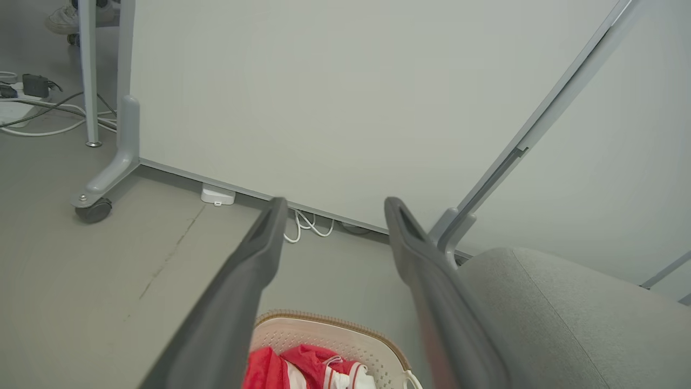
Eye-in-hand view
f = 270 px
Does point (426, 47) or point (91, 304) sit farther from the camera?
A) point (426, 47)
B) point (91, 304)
A) point (426, 47)
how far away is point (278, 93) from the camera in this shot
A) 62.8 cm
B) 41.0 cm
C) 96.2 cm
A) 62.8 cm
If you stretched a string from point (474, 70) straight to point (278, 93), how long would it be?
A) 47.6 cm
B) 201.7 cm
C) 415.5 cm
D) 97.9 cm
A) 47.6 cm
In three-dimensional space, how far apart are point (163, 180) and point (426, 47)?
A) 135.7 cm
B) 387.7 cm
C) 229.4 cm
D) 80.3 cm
D) 80.3 cm
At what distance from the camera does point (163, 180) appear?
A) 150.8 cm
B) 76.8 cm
B) 76.8 cm
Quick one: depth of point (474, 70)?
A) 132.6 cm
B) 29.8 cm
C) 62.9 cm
C) 62.9 cm
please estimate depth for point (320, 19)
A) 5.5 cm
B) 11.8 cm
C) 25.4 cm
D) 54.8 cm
D) 54.8 cm
